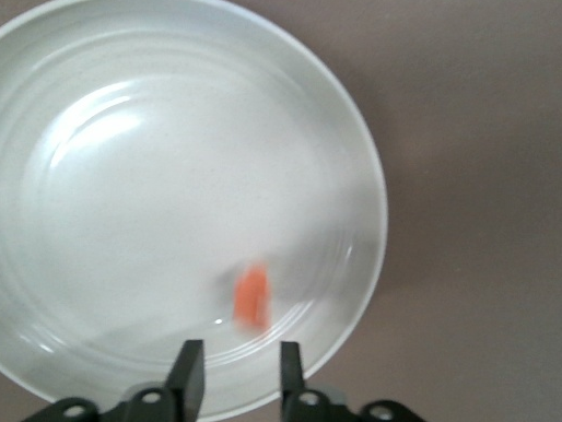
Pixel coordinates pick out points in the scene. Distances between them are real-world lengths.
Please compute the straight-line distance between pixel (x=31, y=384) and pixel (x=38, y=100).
5.1 inches
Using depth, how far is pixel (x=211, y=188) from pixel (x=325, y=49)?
3.2 inches
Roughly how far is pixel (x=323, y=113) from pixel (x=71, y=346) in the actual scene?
6.5 inches
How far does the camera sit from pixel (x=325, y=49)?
7.4 inches
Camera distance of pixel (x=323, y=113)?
7.1 inches
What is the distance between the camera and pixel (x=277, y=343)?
8.6 inches
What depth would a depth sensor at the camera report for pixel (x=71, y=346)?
8.1 inches
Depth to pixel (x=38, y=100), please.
6.9 inches
